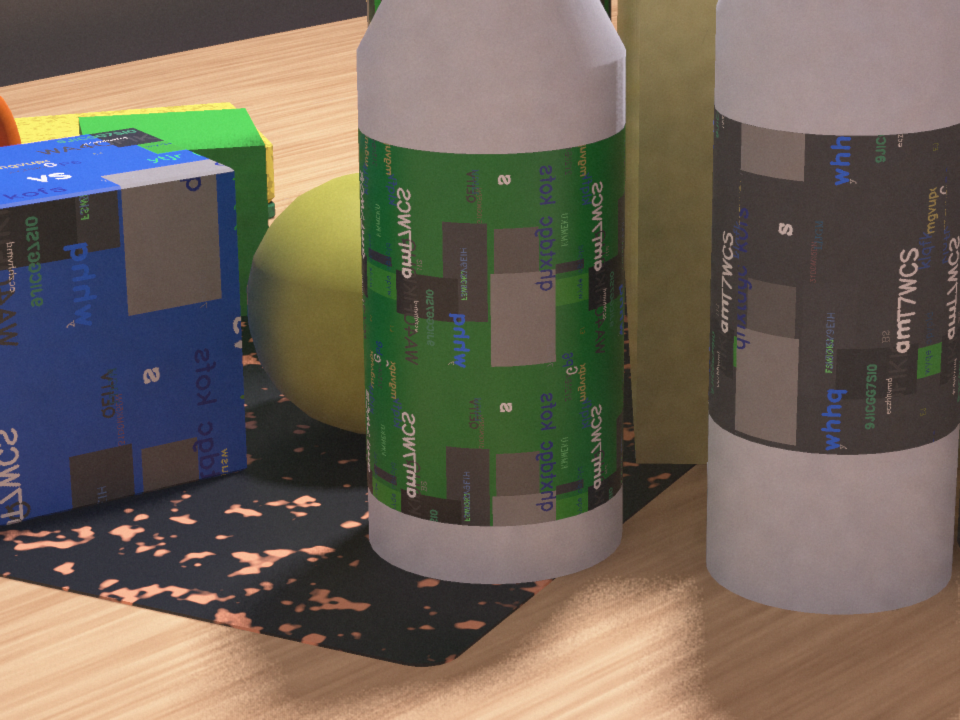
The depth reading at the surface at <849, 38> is 547mm.
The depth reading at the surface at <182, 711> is 545mm.
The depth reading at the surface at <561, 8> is 576mm.
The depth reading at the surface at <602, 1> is 772mm.
